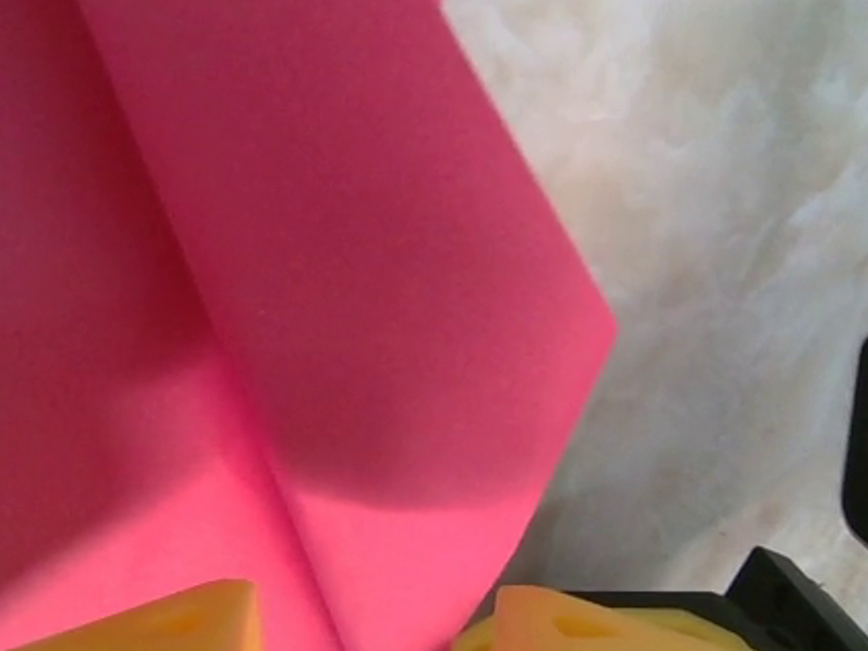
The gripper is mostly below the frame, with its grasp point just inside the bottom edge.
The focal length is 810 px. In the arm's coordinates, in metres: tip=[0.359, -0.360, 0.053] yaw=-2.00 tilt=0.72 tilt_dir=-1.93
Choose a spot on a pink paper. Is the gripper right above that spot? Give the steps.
Pink paper: at (37, 239)
Where the gripper would land: (232, 497)
Gap right in the picture ≈ -0.020 m
Gap up in the picture ≈ 0.041 m
Picture right, in the arm's axes = (cos(yaw), sin(yaw)) = (cos(-2.00), sin(-2.00)) = (-0.416, -0.909)
Picture up, in the arm's axes = (-sin(yaw), cos(yaw)) = (0.909, -0.416)
Move = gap right * picture right + gap up * picture up = -0.020 * (-0.416, -0.909) + 0.041 * (0.909, -0.416) = (0.046, 0.001) m
Goal = tip + move = (0.359, -0.360) + (0.046, 0.001) = (0.405, -0.359) m
Length of the move = sqrt(0.046^2 + 0.001^2) = 0.046 m
Lined up (within 0.02 m)? 0.046 >= 0.02, so no
